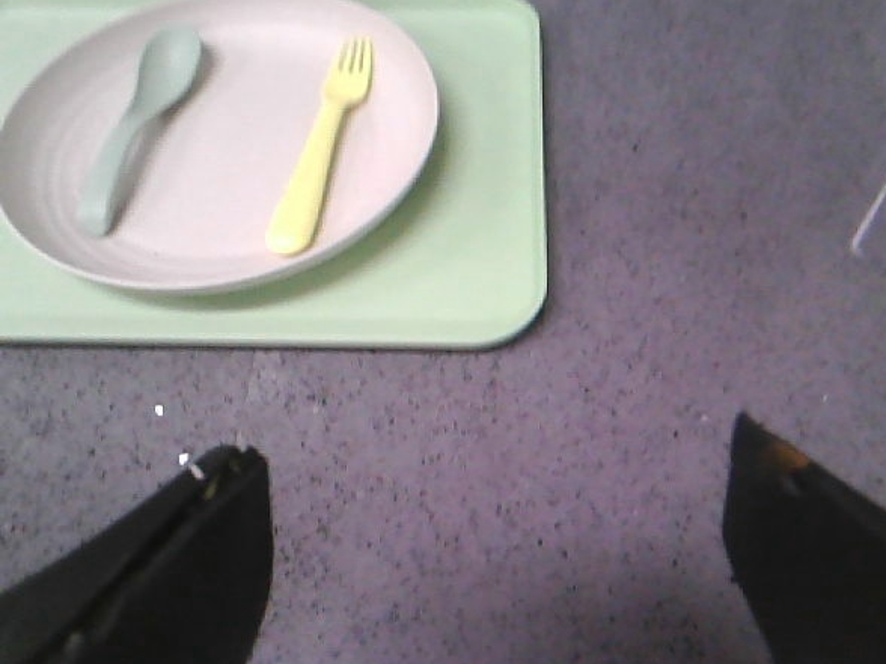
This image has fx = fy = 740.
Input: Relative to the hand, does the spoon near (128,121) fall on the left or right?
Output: left
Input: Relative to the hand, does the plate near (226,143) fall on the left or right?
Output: left
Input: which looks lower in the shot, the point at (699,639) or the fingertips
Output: the point at (699,639)
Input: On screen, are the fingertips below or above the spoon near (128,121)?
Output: below
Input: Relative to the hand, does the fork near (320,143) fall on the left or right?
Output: left
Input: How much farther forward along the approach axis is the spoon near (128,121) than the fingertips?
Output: 306 millimetres
